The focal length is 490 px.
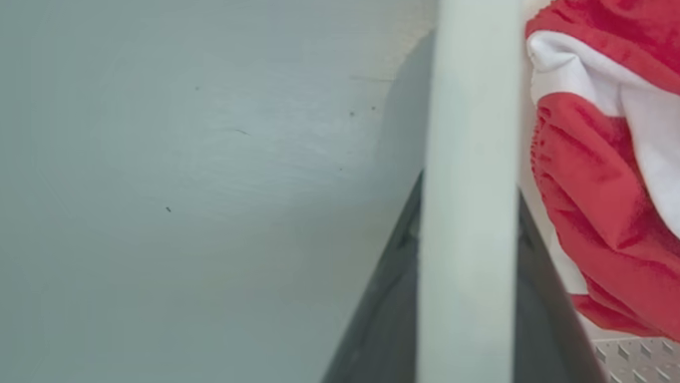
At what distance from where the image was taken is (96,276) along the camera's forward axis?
25.4 cm

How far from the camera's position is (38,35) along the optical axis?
238mm

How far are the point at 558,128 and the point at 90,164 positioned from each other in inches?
8.02

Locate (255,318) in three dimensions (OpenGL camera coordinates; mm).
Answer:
(-37, -59, -253)

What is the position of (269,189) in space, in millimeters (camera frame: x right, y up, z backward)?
(-31, 2, -242)

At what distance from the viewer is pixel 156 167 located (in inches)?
9.59

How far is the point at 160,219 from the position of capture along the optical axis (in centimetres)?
24.8

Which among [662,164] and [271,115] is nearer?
[662,164]

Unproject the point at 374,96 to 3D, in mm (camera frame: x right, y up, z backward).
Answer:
(16, 45, -230)

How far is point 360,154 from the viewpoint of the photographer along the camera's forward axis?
0.23 metres

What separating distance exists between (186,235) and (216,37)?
0.09 meters

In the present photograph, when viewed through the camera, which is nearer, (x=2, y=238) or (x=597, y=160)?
(x=597, y=160)

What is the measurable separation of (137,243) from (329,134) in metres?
0.10

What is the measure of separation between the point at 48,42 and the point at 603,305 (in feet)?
0.87

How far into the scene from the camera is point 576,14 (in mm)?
161

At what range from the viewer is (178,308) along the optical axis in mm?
254

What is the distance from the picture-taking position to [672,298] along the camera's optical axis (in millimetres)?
157

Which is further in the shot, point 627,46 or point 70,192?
point 70,192

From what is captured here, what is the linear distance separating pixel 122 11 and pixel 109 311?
136 millimetres

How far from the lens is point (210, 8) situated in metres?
0.23

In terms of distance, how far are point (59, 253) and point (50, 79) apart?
0.08 meters
